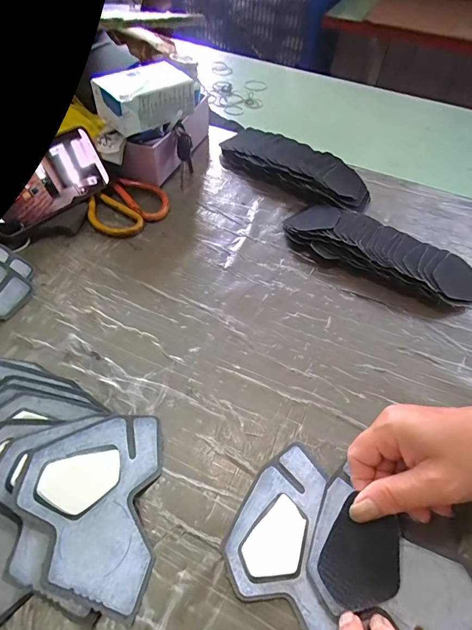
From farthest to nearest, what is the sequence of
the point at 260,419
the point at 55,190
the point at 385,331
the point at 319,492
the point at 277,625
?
the point at 55,190
the point at 385,331
the point at 260,419
the point at 319,492
the point at 277,625

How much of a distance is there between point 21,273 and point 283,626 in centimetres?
38.5

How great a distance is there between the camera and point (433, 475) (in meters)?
0.235

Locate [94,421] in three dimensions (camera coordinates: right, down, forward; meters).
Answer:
(-0.107, 0.081, 0.277)

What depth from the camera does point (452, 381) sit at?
1.150 ft

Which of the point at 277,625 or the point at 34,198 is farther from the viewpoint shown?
the point at 34,198

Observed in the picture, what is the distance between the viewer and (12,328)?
0.363m

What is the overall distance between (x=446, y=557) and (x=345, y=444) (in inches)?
3.89

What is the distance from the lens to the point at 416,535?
26.7 centimetres

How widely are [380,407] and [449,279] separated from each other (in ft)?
0.608

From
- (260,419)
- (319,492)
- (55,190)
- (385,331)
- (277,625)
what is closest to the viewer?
(277,625)

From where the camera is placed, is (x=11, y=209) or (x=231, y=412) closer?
(x=231, y=412)

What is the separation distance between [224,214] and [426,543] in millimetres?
399

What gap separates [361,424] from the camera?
32.1 centimetres

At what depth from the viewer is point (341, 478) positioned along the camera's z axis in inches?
11.39

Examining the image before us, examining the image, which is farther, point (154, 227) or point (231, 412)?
point (154, 227)

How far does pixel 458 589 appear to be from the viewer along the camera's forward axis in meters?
0.249

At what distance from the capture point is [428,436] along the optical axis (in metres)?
0.243

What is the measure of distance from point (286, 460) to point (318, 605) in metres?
0.094

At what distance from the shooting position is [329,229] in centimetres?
43.3

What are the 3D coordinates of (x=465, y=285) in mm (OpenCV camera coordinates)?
(263, -34, 417)

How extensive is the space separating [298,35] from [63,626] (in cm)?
138.0

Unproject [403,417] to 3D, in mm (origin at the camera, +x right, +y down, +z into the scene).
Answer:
(118, 72, 256)
